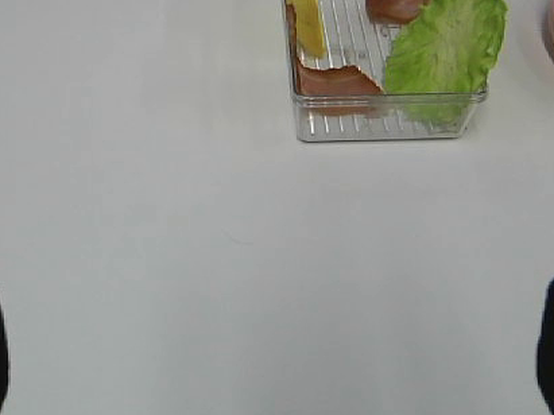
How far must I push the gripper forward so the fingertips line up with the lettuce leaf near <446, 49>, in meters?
0.388m
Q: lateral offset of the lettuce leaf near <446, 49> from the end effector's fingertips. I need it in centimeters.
right by 13.5cm
